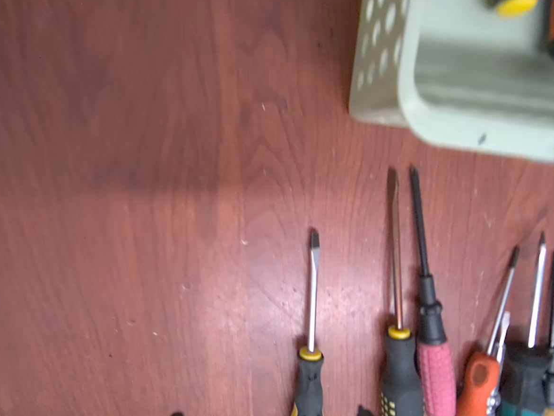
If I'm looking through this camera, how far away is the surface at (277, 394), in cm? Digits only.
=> 21.8
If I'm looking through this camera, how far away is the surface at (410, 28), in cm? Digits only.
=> 11.0
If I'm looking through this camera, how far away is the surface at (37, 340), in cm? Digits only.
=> 19.7
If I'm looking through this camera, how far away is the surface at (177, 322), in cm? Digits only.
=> 20.4
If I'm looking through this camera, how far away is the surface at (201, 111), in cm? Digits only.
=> 18.7
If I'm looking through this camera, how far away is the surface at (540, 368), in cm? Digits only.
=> 20.8
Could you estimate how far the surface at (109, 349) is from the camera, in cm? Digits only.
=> 20.2
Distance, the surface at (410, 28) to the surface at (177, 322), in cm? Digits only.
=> 19.1
